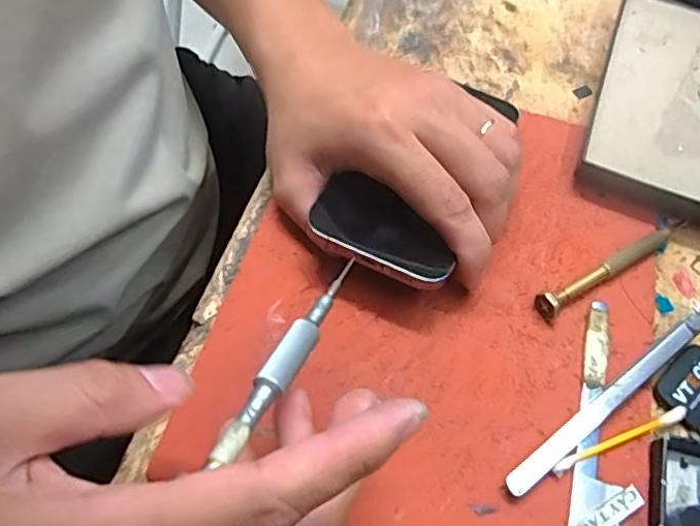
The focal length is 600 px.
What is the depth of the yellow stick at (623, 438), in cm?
26.8
